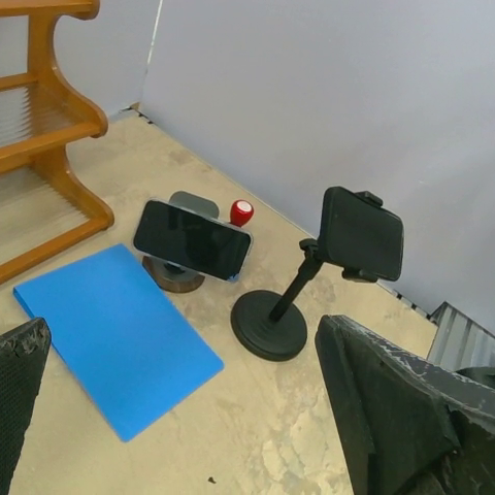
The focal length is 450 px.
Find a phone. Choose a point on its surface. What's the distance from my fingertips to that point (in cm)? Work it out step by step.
Where the fingertips would meet: at (191, 327), depth: about 14.8 cm
Phone: at (203, 244), depth: about 57.8 cm
Ahead = object depth - fingertip depth = 57.8 - 14.8 = 43.0 cm
Right of the fingertips: about -0.7 cm
Down from the fingertips: about -3.4 cm
Distance = sqrt(ahead^2 + right^2 + down^2) = sqrt(43.0^2 + (-0.7)^2 + (-3.4)^2) = 43.1 cm
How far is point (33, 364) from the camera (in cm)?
13.2
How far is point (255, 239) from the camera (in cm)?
75.5
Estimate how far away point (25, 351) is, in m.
0.125
